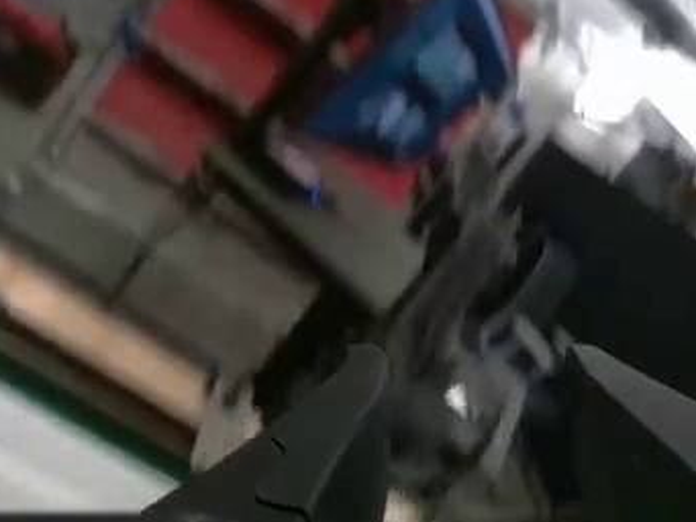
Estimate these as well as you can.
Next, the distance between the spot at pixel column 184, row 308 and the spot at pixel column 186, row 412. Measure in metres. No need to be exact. My estimate is 1.74 m.
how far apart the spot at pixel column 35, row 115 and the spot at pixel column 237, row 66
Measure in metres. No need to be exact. That's roughly 1.44 m.
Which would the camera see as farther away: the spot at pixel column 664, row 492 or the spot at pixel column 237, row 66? That would be the spot at pixel column 237, row 66.
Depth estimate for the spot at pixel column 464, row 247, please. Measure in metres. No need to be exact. 0.59 m or so.
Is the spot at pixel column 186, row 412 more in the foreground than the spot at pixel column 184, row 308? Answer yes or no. yes
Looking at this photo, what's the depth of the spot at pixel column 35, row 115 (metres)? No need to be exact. 3.26 m, roughly.
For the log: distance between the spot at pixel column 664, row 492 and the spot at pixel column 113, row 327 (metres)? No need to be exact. Estimated: 0.84 m.
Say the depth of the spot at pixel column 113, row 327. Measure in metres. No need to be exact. It's about 0.84 m away.
